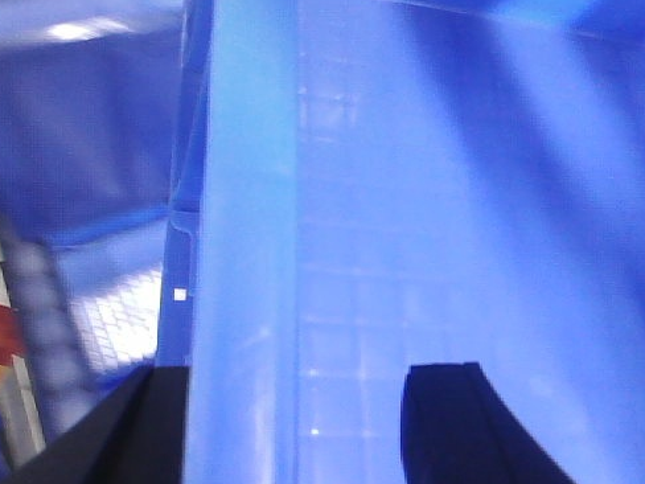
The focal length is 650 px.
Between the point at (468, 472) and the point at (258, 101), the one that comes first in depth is the point at (468, 472).
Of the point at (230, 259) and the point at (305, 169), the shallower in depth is the point at (230, 259).
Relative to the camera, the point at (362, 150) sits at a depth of 11.8 inches.
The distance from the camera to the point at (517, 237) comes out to 11.8 inches.
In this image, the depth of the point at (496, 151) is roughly 12.4 inches.
